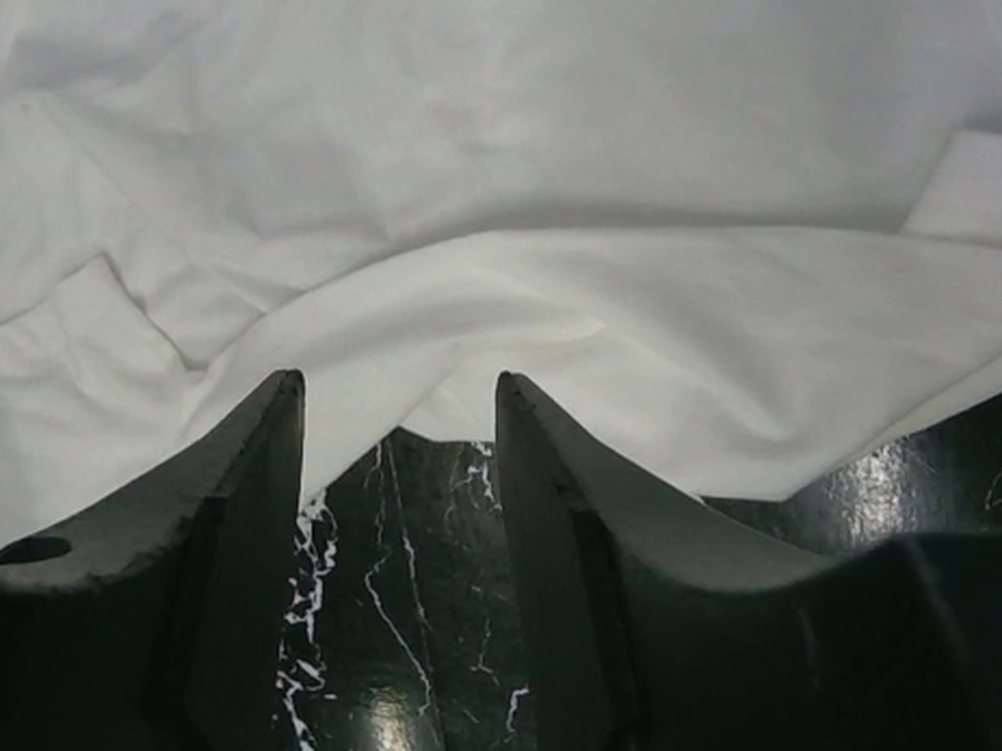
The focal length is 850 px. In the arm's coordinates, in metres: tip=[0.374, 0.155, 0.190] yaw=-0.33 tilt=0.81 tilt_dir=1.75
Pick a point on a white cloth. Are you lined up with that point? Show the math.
White cloth: at (414, 76)
Going straight down, the gripper lands at: (626, 252)
Gap right in the picture ≈ -0.082 m
Gap up in the picture ≈ 0.064 m
Picture right, in the arm's axes = (cos(yaw), sin(yaw)) = (cos(-0.33), sin(-0.33)) = (0.946, -0.324)
Picture up, in the arm's axes = (-sin(yaw), cos(yaw)) = (0.324, 0.946)
Move = gap right × picture right + gap up × picture up = -0.082 × (0.946, -0.324) + 0.064 × (0.324, 0.946) = (-0.057, 0.087) m
Goal = tip + move = (0.374, 0.155) + (-0.057, 0.087) = (0.317, 0.242) m
Length of the move = √((-0.057)² + 0.087²) = 0.104 m
Lined up (within 0.02 m)? 0.104 ≥ 0.02, so no
